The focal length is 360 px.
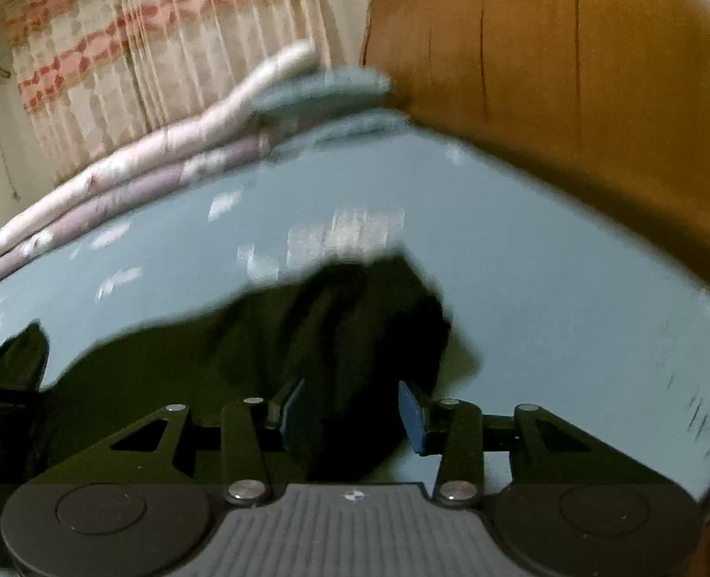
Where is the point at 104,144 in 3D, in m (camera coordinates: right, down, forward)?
(-1.862, -1.103, 2.032)

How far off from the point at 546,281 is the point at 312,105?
0.918 m

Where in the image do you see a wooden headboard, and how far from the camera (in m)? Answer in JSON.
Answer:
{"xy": [559, 93], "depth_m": 0.381}

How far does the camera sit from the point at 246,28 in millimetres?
1864

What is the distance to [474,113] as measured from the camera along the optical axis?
636 mm

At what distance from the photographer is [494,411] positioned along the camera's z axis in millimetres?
198

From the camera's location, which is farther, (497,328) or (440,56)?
(440,56)

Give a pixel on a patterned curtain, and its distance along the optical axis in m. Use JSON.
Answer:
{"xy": [150, 45], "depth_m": 1.739}

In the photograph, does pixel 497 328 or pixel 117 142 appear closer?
pixel 497 328

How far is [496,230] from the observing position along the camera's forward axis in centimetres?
38.1

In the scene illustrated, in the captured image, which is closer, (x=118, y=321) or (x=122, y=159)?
(x=118, y=321)

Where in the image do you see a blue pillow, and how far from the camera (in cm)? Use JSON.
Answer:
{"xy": [328, 88], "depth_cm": 92.0}

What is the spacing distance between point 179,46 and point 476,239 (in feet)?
8.298

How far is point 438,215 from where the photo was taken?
0.440 metres

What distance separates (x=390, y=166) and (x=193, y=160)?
688mm

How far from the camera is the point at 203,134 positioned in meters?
0.959

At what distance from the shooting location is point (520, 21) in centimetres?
39.8

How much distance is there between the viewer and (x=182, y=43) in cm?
180.4

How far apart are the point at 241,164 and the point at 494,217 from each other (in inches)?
34.00

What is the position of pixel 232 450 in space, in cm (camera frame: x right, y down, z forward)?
(-2.6, 3.4, 6.8)
